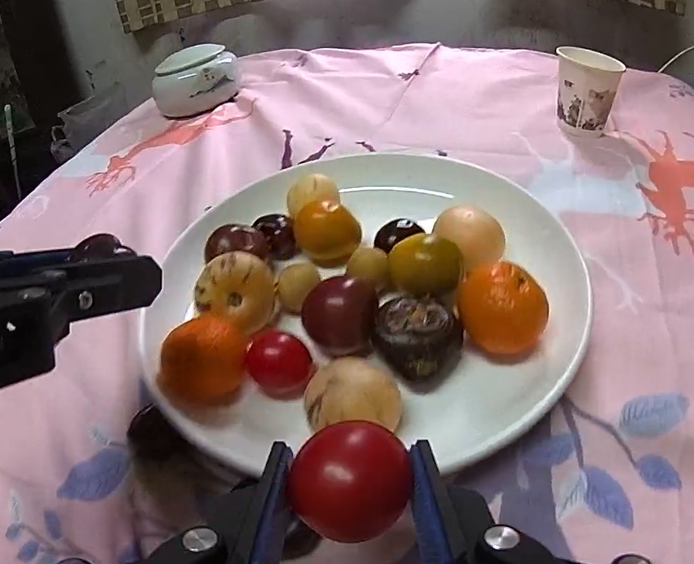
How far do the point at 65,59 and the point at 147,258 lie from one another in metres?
1.791

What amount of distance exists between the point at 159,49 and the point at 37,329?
1.545 m

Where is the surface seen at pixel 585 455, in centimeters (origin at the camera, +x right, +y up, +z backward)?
(11.3, -7.8, -17.7)

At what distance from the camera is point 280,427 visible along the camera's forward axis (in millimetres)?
207

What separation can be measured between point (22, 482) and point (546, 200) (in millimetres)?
416

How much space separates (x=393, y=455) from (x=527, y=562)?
0.159ft

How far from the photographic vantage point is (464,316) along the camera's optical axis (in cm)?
21.4

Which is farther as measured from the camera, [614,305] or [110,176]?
[110,176]

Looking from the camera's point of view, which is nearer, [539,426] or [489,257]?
[539,426]

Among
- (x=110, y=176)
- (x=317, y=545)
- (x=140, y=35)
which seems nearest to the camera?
(x=317, y=545)

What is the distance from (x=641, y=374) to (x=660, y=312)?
0.176 feet

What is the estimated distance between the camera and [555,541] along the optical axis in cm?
15.2

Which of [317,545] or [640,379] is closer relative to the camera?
[317,545]

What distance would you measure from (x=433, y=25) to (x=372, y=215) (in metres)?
0.965

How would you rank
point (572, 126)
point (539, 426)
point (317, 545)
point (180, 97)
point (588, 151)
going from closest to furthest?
point (317, 545) < point (539, 426) < point (588, 151) < point (572, 126) < point (180, 97)

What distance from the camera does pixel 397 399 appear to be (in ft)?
0.603

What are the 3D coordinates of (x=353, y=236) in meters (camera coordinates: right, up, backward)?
(0.004, 0.029, -0.278)

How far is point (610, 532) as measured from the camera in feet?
0.485

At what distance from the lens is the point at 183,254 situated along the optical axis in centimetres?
28.9

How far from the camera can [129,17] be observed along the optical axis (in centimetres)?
112.9

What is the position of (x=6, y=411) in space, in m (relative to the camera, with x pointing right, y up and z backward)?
(-0.249, -0.084, -0.246)

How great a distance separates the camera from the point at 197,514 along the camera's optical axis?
185 mm

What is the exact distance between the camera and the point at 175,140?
20.77 inches
